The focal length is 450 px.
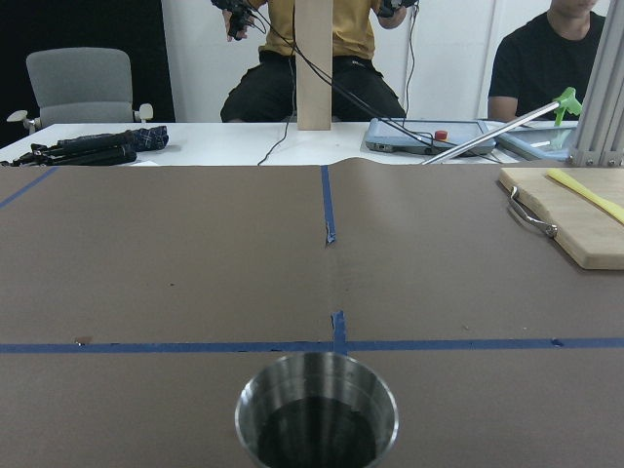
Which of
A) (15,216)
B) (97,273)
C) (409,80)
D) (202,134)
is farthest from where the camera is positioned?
(409,80)

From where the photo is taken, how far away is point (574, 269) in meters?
0.42

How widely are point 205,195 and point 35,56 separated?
6.374 feet

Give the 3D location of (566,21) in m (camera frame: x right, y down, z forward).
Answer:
(0.830, -0.701, 1.471)

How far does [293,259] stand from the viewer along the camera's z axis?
43.9 centimetres

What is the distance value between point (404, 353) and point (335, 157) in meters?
0.77

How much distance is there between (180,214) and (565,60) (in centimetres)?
150.5

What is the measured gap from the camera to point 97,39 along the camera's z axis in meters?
2.13

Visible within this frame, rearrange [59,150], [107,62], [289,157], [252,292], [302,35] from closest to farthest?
1. [252,292]
2. [59,150]
3. [289,157]
4. [302,35]
5. [107,62]

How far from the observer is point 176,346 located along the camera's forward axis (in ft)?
1.08

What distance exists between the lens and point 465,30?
2357 millimetres

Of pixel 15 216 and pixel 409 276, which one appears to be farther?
pixel 15 216

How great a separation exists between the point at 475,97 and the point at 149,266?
2.47 metres

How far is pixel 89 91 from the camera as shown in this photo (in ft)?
6.96

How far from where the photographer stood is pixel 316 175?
0.65 metres

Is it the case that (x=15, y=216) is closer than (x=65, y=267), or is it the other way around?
(x=65, y=267)

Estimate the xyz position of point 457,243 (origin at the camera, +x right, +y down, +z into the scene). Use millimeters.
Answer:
(149, 7, 464)

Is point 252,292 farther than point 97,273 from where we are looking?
No

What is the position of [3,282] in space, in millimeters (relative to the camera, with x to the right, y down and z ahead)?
(-278, 41, 406)

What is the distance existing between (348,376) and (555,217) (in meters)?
0.41

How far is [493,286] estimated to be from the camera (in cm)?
39.6

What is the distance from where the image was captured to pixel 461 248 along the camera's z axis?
456 millimetres

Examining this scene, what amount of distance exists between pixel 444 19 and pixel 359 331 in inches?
94.46
